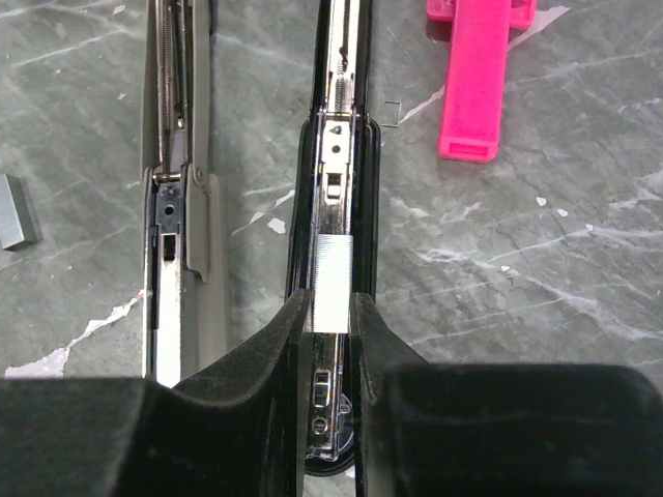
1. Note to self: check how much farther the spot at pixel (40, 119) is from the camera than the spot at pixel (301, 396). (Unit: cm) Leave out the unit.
12.9
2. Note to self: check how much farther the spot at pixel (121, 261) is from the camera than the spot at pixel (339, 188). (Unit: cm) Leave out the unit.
3.5
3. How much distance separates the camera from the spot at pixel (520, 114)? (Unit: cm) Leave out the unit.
20.7
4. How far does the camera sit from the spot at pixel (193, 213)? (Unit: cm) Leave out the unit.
19.1
